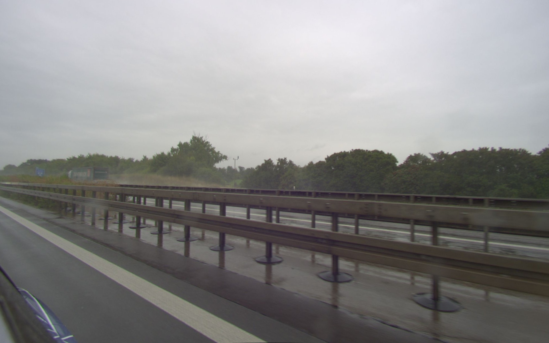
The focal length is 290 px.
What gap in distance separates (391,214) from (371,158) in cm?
2725

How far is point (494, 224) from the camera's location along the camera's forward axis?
9.33 ft

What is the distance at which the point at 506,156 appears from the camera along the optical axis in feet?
69.6

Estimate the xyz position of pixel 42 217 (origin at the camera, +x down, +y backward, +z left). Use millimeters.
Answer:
(1762, -11085, 8843)

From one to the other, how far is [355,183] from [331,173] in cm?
332

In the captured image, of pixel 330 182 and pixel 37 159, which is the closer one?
pixel 37 159

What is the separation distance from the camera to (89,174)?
49755mm

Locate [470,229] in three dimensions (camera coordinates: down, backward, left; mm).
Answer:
(607, -3018, -2119)

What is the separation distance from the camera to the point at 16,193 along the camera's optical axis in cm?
2153

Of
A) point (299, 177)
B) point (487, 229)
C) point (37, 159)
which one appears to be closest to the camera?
point (487, 229)

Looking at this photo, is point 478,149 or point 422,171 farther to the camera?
point 422,171

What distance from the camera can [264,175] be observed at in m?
36.6

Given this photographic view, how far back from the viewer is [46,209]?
566 inches

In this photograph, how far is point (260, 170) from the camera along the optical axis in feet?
127

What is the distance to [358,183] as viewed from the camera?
28182 mm

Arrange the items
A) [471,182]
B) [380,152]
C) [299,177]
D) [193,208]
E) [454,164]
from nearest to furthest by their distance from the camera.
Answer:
1. [193,208]
2. [471,182]
3. [454,164]
4. [380,152]
5. [299,177]

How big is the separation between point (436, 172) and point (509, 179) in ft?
15.6

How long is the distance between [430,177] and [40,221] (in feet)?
85.0

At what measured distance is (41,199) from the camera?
52.2 feet

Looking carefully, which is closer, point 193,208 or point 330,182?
point 193,208

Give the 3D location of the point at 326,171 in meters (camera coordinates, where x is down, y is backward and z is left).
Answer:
(0.08, -31.43, -6.22)

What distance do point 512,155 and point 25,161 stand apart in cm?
2738

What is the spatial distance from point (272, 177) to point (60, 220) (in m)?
26.7
